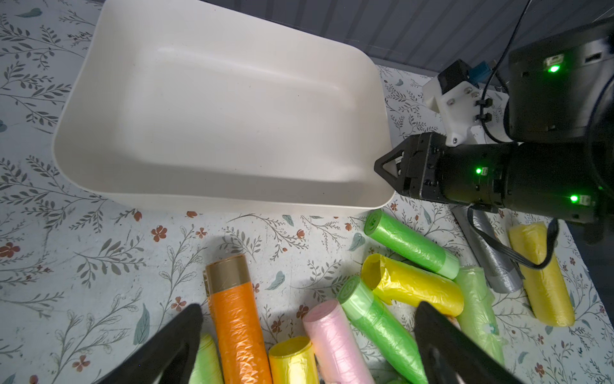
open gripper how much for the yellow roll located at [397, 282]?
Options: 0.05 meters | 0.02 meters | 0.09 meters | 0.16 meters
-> 0.05 meters
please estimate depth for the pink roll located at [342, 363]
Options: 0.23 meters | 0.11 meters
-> 0.23 meters
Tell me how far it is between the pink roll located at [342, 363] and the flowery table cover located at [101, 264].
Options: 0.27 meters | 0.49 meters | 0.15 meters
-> 0.27 meters
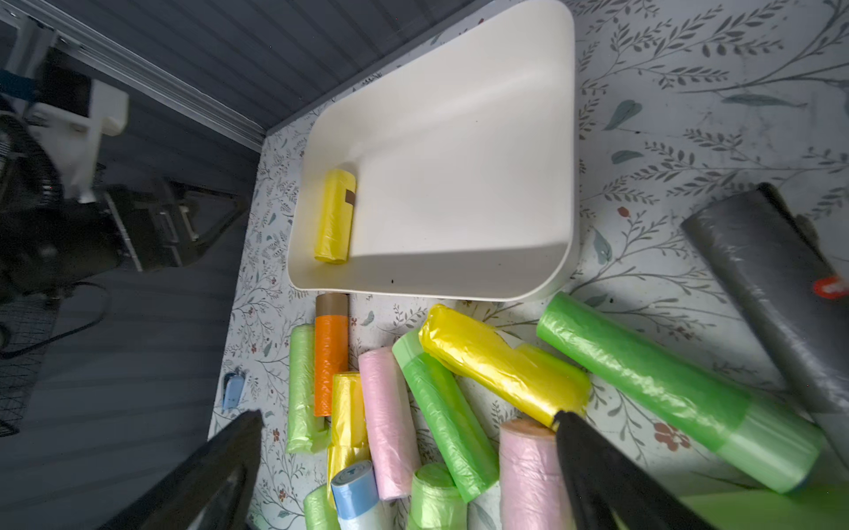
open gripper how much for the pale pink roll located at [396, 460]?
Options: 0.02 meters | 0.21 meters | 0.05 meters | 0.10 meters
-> 0.05 meters
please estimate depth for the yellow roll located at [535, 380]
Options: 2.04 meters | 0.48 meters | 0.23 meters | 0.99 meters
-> 0.23 meters
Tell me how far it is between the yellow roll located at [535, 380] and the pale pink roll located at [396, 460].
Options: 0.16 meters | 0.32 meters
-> 0.16 meters
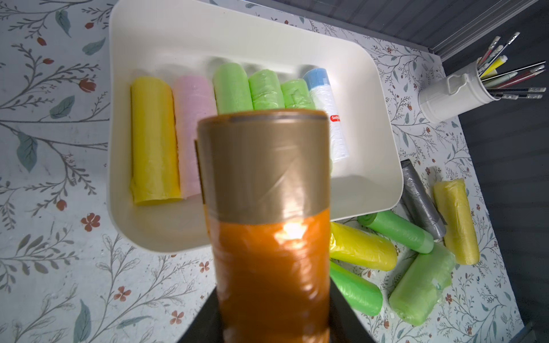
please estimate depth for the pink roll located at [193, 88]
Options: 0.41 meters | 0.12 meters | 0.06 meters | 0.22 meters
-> 0.22 meters
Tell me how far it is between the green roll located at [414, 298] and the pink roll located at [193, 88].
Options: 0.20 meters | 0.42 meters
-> 0.42 meters
